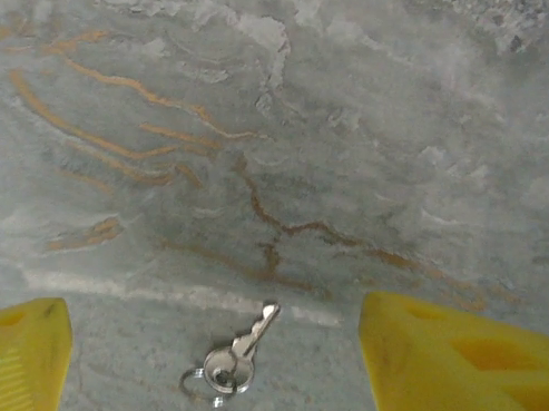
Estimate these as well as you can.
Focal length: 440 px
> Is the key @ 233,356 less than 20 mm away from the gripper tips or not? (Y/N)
N.
